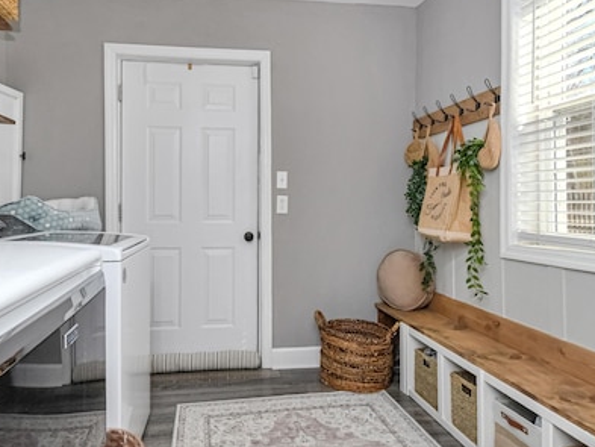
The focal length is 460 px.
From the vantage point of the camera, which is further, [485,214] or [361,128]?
[361,128]

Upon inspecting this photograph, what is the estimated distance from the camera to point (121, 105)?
278cm

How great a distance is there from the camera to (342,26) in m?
3.00

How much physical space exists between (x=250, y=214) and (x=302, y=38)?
120 cm

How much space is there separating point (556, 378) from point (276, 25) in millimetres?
2426

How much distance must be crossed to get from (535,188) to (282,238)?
148 cm

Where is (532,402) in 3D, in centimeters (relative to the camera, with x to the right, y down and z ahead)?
(80, 61, 166)

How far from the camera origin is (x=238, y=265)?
300 centimetres

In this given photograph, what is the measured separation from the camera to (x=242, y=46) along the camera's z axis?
2859 mm

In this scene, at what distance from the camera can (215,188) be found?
9.64 ft

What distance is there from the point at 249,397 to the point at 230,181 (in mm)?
1314

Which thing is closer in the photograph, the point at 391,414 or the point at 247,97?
the point at 391,414

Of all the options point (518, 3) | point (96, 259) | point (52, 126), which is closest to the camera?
point (96, 259)

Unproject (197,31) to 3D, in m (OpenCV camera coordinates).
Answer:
(-0.63, -1.21, 2.79)

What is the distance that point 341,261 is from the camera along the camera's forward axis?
308 cm

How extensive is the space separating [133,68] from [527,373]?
2643 mm

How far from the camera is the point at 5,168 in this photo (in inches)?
96.6

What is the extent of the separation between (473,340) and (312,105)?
66.3 inches

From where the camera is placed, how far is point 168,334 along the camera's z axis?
115 inches

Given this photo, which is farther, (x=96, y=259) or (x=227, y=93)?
(x=227, y=93)

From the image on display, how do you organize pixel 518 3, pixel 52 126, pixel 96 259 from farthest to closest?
pixel 52 126 > pixel 518 3 > pixel 96 259

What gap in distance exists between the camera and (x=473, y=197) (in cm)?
239

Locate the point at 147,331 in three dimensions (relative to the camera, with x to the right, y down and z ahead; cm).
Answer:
(-72, 51, 217)
